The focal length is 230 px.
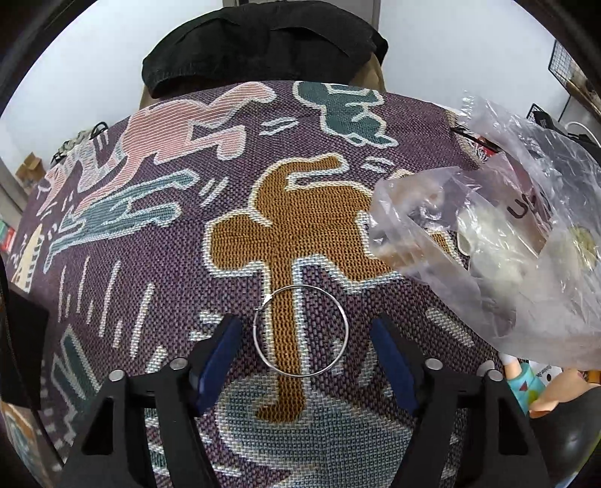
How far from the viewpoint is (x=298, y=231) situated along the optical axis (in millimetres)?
148

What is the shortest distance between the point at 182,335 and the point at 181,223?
82 mm

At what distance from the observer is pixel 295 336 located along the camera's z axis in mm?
118

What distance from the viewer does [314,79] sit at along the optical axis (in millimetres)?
297

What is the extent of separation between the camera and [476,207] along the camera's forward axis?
0.120m

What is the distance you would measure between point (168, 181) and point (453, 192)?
233mm

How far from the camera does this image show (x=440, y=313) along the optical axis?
0.121 m

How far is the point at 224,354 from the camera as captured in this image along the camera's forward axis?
0.290 ft

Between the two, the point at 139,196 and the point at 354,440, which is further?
the point at 139,196

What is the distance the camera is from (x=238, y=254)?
0.141 m

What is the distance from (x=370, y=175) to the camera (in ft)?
0.564

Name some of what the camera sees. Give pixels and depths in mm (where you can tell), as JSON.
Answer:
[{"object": "purple patterned cloth", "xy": [150, 263], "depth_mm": 140}, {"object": "small figurine", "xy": [526, 375]}, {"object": "thin silver hoop", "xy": [346, 330]}]

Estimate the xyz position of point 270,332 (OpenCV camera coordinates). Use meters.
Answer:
(-0.018, 0.040, 0.119)

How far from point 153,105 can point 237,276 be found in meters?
0.261

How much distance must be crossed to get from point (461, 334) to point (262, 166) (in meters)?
0.191

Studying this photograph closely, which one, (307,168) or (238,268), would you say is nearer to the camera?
(238,268)

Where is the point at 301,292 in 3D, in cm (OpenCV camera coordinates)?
(-0.1, 1.9, 12.9)

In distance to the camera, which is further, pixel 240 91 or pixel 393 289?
pixel 240 91
